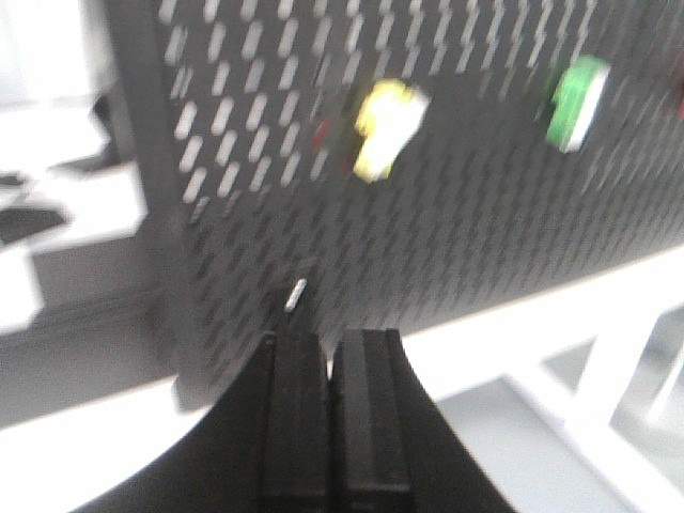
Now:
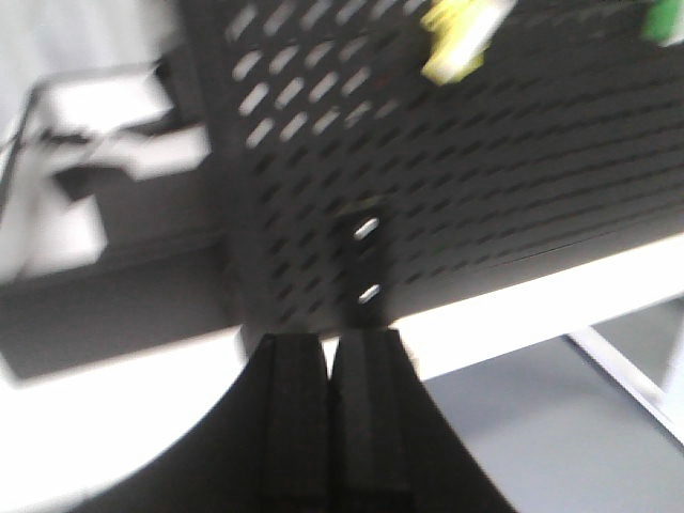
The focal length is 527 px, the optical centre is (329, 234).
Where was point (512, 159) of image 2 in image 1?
[432, 237]
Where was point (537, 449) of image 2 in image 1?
hidden
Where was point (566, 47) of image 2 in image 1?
[480, 145]
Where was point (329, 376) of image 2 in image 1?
on the gripper
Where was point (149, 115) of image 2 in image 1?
[89, 149]
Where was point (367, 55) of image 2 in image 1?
[302, 150]
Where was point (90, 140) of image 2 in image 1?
[24, 182]
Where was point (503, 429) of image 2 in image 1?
hidden
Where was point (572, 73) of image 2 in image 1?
[484, 166]
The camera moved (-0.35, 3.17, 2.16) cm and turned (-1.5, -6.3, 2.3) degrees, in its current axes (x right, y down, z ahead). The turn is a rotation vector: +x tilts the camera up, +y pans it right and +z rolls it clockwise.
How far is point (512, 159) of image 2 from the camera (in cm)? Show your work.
Same point in image 1: (432, 237)
Lens distortion: small
With the camera's turn undone = (432, 237) rotated by (1.5, 6.3, -2.3) degrees = (494, 218)
Parallax in y = 218 − 159 = 59 px
Pixels from centre = 218 − 234 = -16 px
Depth = (focal length × move down − pixels from centre × move ahead) ÷ parallax = (527 × 3.17 − (-16) × 2.16) ÷ 59 = (1670.59 − (-34.56)) ÷ 59 = 1705.15 ÷ 59 = 28.9 cm
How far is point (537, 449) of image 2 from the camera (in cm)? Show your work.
Same point in image 1: hidden, so can't triangulate
Depth by eye ≈ 118.9 cm
